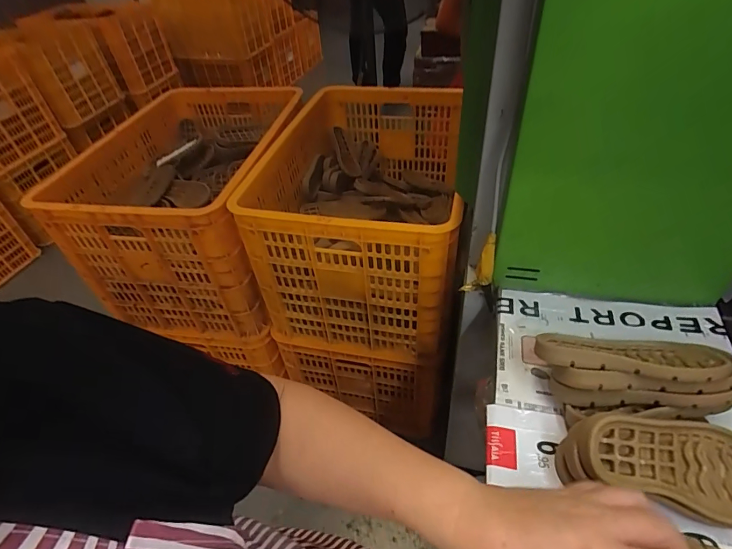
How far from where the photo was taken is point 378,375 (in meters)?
1.028

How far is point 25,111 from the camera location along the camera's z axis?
6.929 ft

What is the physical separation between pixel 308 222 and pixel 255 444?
0.463m

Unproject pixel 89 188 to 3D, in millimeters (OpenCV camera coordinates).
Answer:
(-720, -225, 1064)

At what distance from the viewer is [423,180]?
50.99 inches

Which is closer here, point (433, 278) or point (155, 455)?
point (155, 455)

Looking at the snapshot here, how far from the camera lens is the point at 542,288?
0.528 m

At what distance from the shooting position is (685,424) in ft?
1.110

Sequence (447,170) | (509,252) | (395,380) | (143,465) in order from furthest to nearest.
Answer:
(447,170) > (395,380) > (509,252) > (143,465)

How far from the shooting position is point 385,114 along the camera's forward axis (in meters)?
1.207

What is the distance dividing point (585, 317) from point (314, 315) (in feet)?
1.874

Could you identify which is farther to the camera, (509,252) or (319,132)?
(319,132)

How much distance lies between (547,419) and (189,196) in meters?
0.948

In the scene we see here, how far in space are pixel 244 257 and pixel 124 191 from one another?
0.524 m

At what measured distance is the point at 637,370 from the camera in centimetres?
36.8

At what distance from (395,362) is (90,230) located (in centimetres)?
71.8

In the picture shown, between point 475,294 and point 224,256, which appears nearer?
point 475,294

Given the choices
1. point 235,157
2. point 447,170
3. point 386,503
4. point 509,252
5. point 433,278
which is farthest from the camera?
point 447,170

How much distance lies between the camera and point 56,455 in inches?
6.46

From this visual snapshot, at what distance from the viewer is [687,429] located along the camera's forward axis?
337 mm

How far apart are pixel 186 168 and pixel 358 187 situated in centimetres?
50.3

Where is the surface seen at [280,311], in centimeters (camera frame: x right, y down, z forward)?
(-19.8, 8.7, 94.9)

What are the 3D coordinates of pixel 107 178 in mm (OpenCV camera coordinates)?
(-690, -255, 1091)
